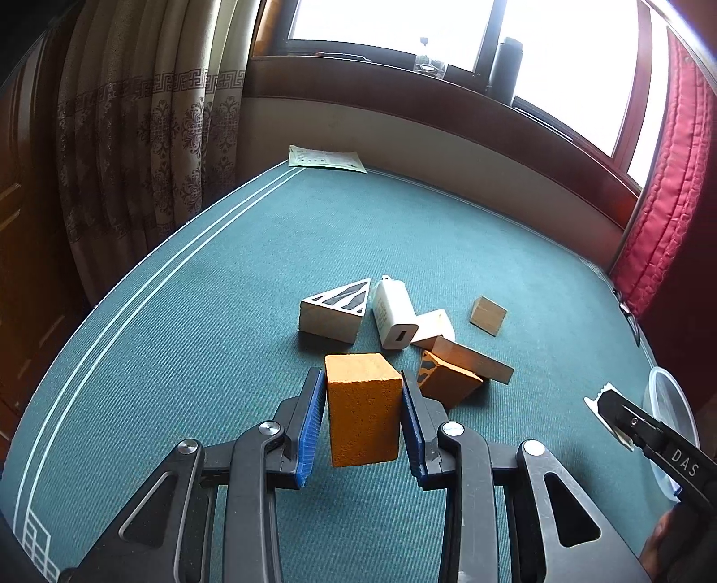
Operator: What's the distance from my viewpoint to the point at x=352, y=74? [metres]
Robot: 0.440 m
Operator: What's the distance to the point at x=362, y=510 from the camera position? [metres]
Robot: 0.113 m
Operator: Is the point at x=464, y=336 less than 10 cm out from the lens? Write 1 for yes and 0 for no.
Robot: 0
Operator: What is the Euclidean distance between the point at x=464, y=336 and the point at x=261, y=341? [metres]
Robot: 0.163 m
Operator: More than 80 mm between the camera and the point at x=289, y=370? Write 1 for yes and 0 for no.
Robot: 1
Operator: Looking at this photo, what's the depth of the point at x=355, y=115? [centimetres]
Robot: 49.9 cm
